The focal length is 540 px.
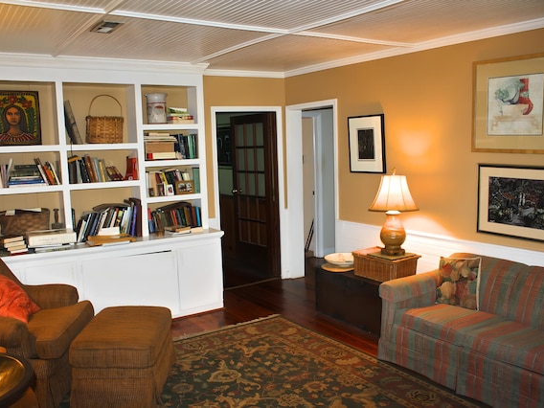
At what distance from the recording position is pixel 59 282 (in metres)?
4.43

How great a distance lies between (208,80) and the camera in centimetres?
562

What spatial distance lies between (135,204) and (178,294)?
37.1 inches

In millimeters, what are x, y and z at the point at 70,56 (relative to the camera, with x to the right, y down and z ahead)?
(-1682, -1235, 4440)

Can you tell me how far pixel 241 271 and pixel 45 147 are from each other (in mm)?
2955

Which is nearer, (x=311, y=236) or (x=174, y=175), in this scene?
(x=174, y=175)

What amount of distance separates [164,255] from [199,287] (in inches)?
19.8

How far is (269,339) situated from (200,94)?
7.98 feet

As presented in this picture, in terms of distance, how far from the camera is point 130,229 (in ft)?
16.3

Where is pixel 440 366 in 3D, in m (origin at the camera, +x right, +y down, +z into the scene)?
(1.09, 1.05, 3.51)

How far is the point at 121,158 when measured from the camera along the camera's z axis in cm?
521

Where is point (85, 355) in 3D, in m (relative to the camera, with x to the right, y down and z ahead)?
(-1.11, 0.91, 3.19)

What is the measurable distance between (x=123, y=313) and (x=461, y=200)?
107 inches

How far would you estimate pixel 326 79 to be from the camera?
551 centimetres

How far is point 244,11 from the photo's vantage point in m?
3.10

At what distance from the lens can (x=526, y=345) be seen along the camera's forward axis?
3.10 metres

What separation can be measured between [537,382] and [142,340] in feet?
7.38

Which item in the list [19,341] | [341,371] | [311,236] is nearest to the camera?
[19,341]

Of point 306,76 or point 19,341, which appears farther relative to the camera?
point 306,76

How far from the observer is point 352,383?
359 cm

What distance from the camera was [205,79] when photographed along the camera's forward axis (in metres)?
5.60

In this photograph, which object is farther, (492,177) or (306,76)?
(306,76)

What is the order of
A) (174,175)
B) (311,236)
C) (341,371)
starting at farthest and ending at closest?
(311,236), (174,175), (341,371)
